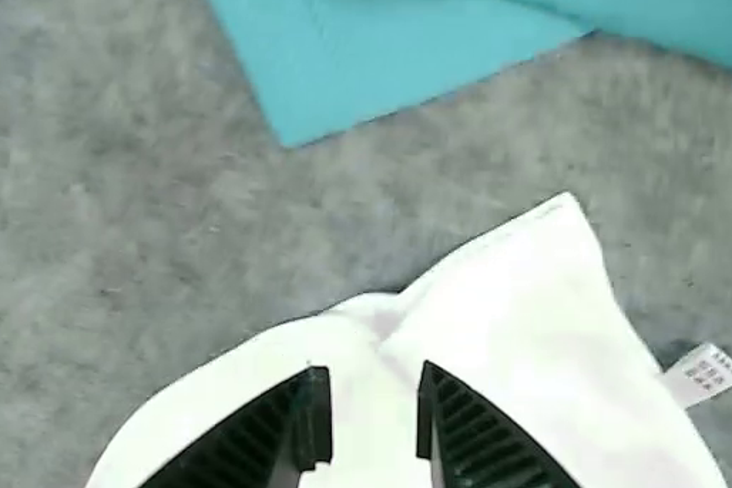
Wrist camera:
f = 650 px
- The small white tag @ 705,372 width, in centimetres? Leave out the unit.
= 1.6
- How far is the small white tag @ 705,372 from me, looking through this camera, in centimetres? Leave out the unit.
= 16.1
